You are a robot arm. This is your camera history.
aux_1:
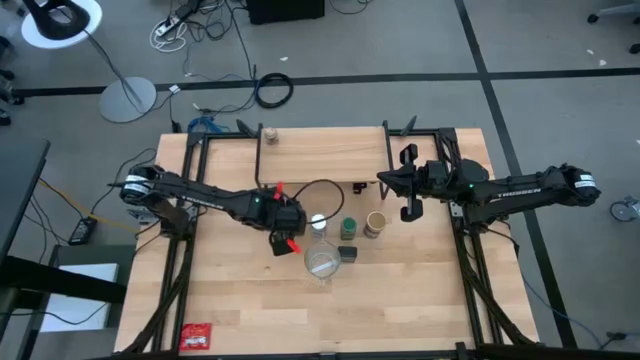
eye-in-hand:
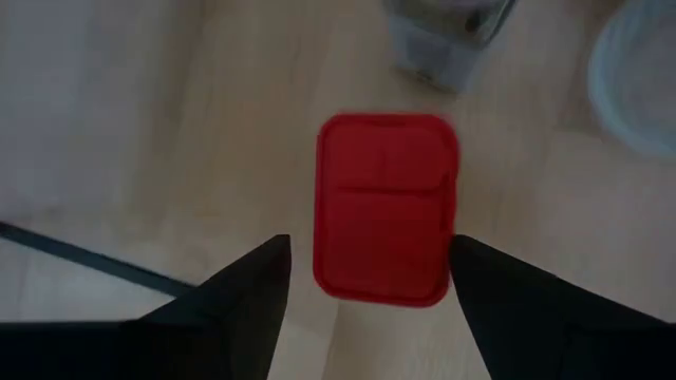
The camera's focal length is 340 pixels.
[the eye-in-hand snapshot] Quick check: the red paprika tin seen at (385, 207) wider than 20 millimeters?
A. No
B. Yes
B
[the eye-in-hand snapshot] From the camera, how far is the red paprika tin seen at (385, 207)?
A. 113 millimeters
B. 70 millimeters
A
